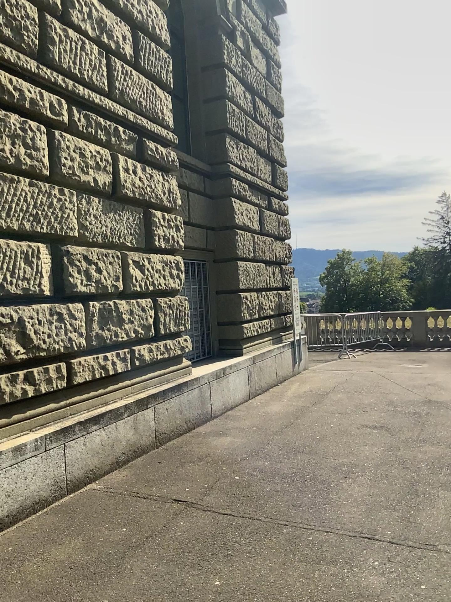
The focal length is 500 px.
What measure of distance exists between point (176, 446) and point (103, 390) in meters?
0.93

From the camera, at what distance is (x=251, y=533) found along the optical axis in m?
3.28

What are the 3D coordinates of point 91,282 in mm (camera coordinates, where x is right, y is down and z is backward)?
(-1252, -115, -4715)

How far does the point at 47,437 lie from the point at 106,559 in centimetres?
124

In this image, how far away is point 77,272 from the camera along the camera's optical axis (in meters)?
4.55

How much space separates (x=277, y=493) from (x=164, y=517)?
89cm

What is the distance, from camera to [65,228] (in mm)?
4434

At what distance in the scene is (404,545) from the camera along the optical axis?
121 inches

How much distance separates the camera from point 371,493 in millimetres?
3812

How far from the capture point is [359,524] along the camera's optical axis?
3344mm

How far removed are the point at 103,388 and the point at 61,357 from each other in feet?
2.22

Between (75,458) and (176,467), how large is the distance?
2.91 ft

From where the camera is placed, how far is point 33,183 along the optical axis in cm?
409

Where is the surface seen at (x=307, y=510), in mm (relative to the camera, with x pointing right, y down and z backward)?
(593, 1537, -3568)

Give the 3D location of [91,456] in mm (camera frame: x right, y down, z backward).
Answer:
(-1133, 1378, -4266)

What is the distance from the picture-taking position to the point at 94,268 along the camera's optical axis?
476cm

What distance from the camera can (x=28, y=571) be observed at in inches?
114
